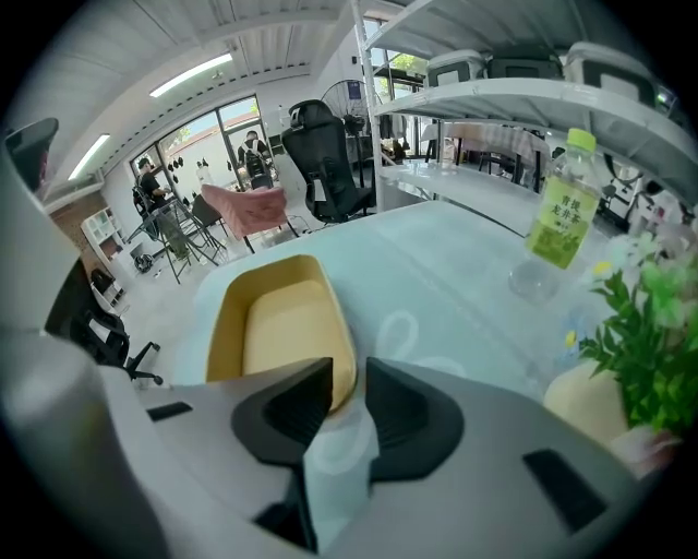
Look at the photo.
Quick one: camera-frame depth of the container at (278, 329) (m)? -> 0.161
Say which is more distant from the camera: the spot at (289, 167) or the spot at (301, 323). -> spot at (289, 167)
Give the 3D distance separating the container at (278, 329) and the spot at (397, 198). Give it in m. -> 1.846
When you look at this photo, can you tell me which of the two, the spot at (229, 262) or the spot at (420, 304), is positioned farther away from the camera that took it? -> spot at (229, 262)
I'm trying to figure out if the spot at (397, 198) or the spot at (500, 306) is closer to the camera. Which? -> spot at (500, 306)
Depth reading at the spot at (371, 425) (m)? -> 0.103
